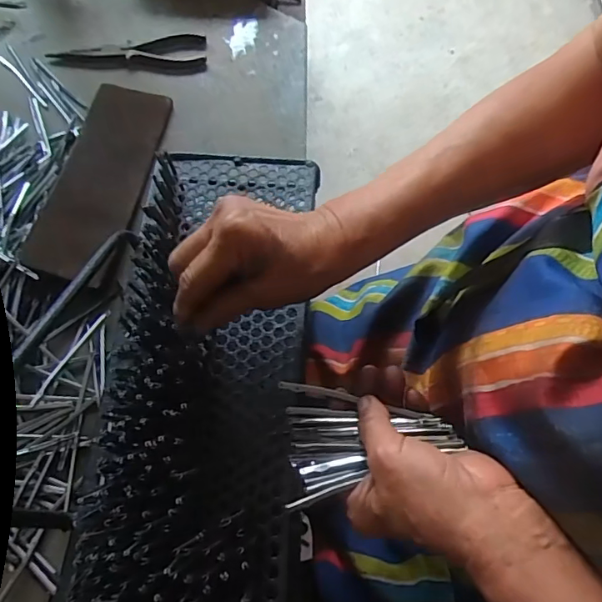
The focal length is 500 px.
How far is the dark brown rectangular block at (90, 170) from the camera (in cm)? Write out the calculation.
Edges: (146, 93), (56, 276)
True size across the line of sight ≈ 21.5 cm
Size in the image = sqrt((146 - 56)^2 + (276 - 93)^2) = 204 px
Depth = focal length * true size / size in the image = 500 * 21.5 / 204 = 52.7 cm
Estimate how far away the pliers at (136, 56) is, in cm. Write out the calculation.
Edges: (45, 56), (206, 56)
True size across the line of sight ≈ 19.6 cm
Size in the image = 206 - 45 = 161 px
Depth = focal length * true size / size in the image = 500 * 19.6 / 161 = 60.9 cm
